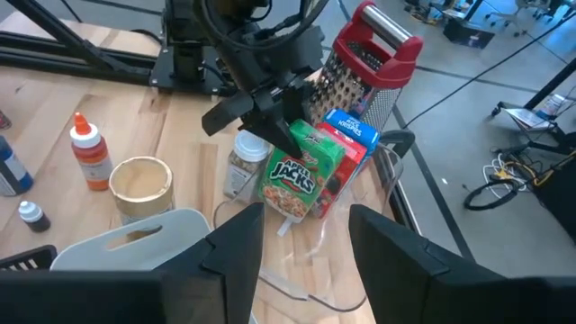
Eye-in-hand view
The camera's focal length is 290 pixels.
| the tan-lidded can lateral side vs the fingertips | Left. |
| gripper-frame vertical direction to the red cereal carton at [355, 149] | Down. |
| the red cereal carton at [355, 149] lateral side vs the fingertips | Right. |
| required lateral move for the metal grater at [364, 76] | Right. |
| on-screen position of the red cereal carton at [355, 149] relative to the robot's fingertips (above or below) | Above. |
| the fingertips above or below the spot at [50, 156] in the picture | Below. |
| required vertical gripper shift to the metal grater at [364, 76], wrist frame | 2.9 centimetres up. |
